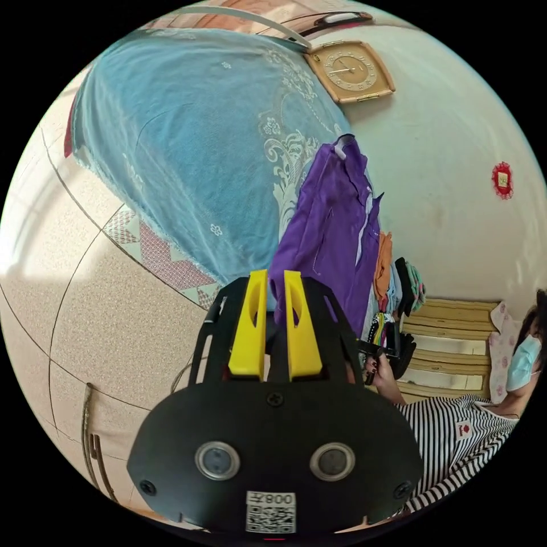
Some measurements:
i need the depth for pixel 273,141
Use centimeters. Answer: 23 cm
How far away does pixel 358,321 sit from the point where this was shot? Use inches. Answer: 24 in
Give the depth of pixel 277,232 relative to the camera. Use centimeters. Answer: 25 cm
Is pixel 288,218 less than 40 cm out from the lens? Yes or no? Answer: yes
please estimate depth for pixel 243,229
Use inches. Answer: 9 in
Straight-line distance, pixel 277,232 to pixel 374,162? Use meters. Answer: 1.03 m
